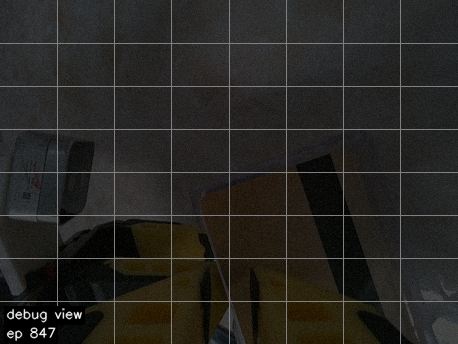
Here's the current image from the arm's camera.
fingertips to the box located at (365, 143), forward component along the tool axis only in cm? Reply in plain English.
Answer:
Around 5.7 cm to go.
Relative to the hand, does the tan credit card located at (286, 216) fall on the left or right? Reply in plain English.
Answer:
Looks like right.
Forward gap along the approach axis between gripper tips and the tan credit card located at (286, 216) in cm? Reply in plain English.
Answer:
I'd say 0.7 cm.
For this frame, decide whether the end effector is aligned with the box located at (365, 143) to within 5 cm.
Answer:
No
